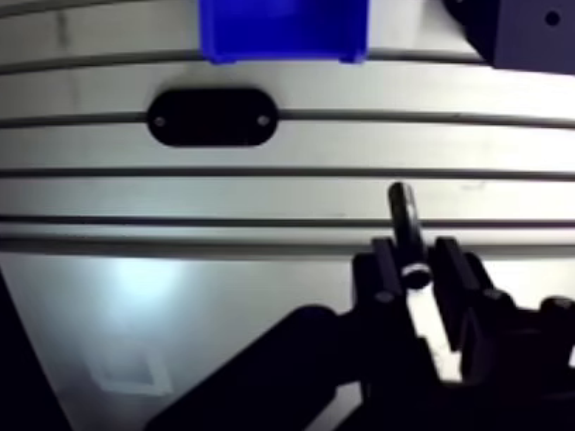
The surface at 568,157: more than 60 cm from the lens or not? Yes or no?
No
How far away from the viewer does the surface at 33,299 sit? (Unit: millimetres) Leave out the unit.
522
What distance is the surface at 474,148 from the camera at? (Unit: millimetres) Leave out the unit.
422
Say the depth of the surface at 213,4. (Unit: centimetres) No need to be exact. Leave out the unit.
31
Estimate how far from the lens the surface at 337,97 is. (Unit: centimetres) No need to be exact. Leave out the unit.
41
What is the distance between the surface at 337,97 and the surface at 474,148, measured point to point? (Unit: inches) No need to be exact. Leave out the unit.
5
